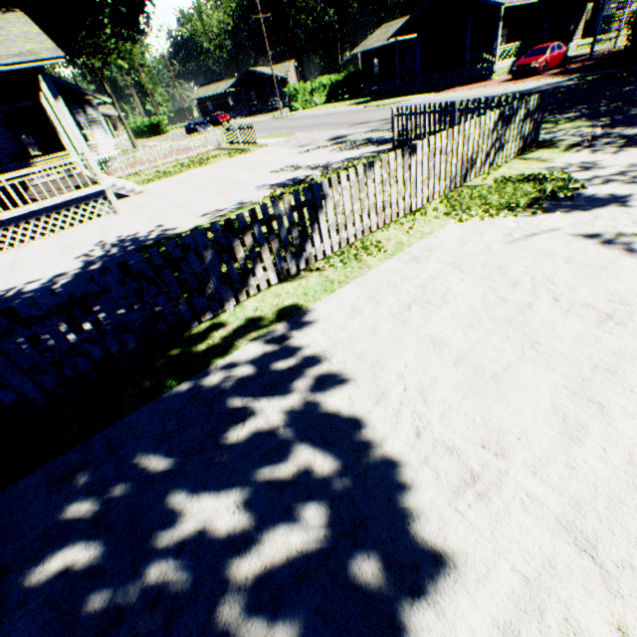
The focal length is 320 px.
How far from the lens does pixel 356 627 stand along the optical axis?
1.85 metres

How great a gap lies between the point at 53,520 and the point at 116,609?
1.12m

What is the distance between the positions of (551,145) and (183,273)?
32.4ft

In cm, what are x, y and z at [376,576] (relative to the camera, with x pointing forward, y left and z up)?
(202, -37, -163)

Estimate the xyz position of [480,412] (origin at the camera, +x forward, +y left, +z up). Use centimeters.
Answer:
(278, -141, -82)

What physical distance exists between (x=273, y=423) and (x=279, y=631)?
4.86 ft

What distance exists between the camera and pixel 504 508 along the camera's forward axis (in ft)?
7.16

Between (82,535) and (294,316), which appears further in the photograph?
(294,316)

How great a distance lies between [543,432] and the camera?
2543 millimetres

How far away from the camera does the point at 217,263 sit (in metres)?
4.49

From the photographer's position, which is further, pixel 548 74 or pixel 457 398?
pixel 548 74

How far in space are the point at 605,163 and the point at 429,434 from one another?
800 cm

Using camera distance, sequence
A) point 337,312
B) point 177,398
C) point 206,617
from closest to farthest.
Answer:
point 206,617 → point 177,398 → point 337,312

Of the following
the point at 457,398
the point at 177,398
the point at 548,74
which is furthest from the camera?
the point at 548,74

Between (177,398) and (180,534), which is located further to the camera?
(177,398)

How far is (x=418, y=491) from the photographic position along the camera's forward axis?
2369 mm

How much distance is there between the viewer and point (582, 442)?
7.97ft

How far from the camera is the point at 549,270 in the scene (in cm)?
423

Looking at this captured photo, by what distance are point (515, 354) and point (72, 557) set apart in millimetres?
4222

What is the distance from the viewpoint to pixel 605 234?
467 cm

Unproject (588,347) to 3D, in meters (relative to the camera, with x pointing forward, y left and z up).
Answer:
(3.12, -2.64, -0.29)

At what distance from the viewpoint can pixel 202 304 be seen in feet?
15.1

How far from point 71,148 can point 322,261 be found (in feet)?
57.9
